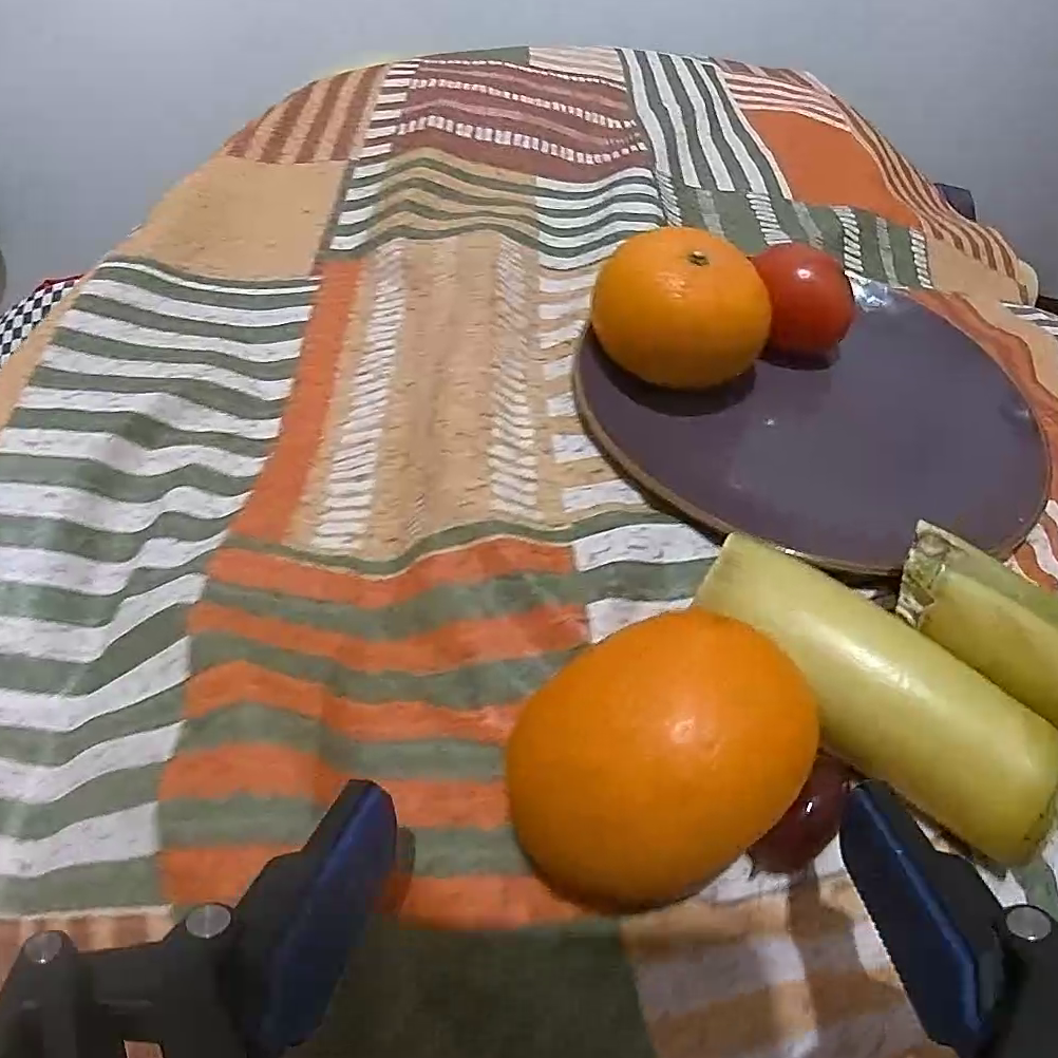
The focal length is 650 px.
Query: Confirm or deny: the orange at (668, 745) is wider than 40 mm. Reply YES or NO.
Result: YES
